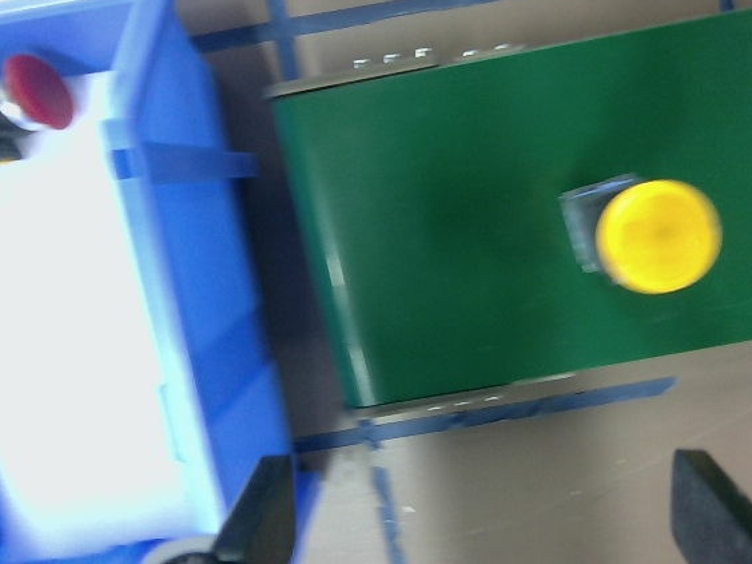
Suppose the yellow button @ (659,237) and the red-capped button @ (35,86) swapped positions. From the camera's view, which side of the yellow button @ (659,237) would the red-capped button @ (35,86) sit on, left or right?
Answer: right
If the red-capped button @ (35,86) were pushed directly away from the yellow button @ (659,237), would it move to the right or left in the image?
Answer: left
